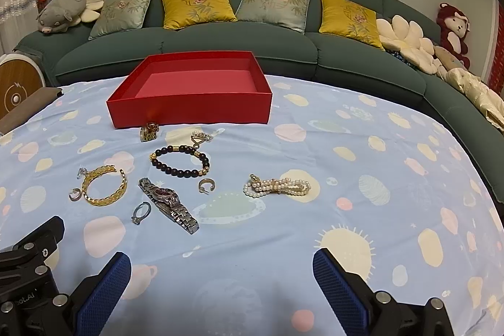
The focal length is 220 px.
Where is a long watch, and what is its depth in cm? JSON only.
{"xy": [164, 198], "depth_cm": 22.3}
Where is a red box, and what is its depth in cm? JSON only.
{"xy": [210, 86], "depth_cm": 40.6}
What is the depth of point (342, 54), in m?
0.778
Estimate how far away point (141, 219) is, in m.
0.210
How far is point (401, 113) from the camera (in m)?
0.382
